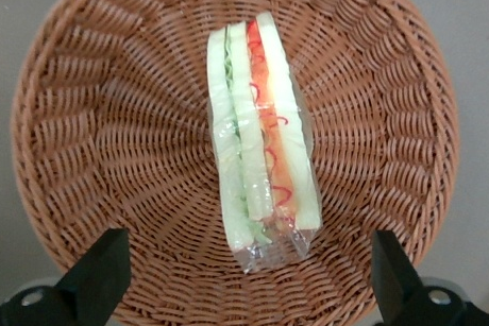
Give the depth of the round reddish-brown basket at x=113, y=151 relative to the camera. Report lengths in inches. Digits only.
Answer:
12.2
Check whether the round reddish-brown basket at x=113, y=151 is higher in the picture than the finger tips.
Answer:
yes
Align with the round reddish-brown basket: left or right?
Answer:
left
